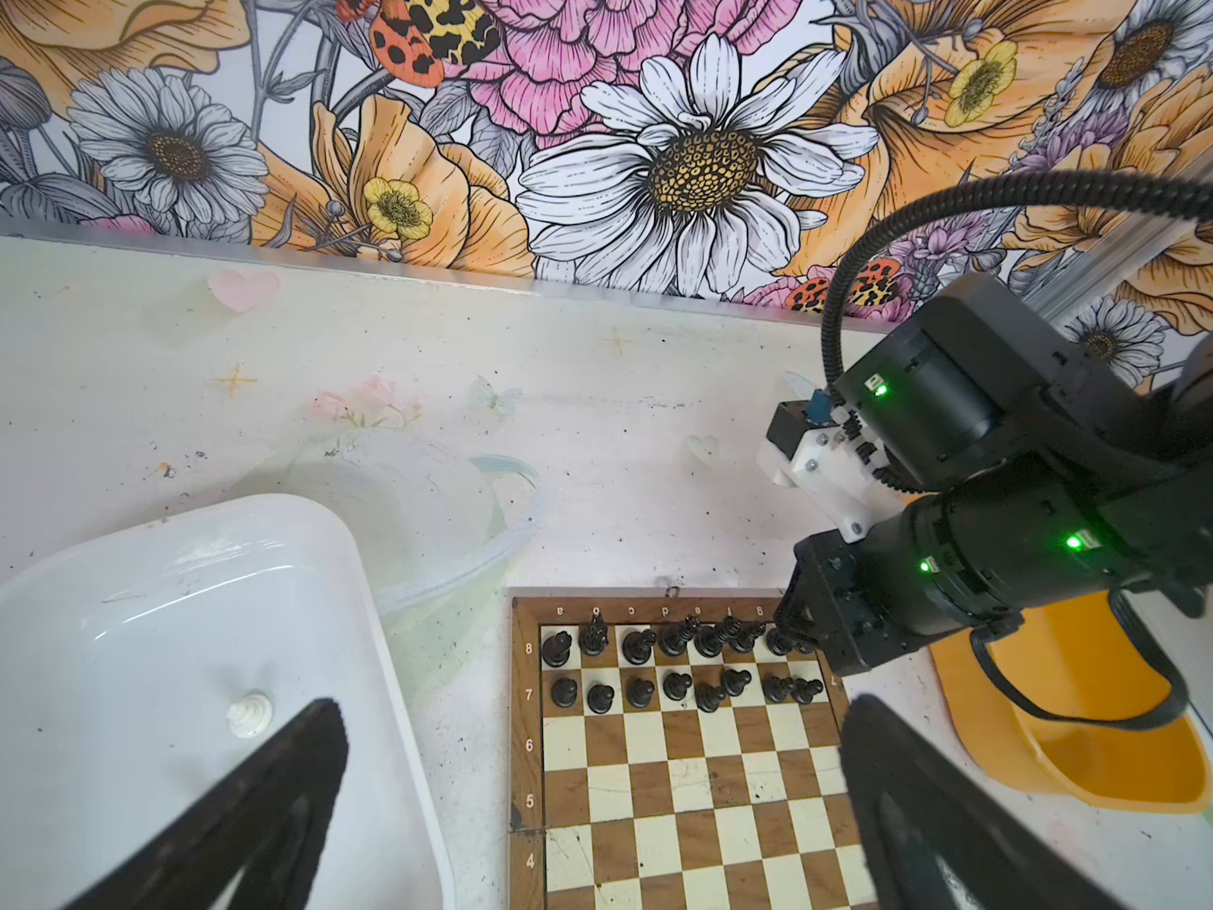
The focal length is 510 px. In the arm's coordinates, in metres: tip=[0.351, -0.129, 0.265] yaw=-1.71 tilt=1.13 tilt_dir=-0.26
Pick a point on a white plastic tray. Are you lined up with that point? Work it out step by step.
White plastic tray: pixel (162, 629)
Where the gripper would land, going straight down: (479, 813)
Offset right in the image: about -0.187 m
Offset up in the image: about 0.079 m
Image right, in the arm's axes = (cos(yaw), sin(yaw)) = (cos(-1.71), sin(-1.71)) = (-0.139, -0.990)
Image up, in the arm's axes = (-sin(yaw), cos(yaw)) = (0.990, -0.139)
Move = offset right * image right + offset up * image up = -0.187 * (-0.139, -0.990) + 0.079 * (0.990, -0.139) = (0.104, 0.174) m
New position = tip + move = (0.351, -0.129) + (0.104, 0.174) = (0.455, 0.045) m
Distance to move = sqrt(0.104^2 + 0.174^2) = 0.203 m
Lined up (within 0.02 m)? 0.203 >= 0.02, so no
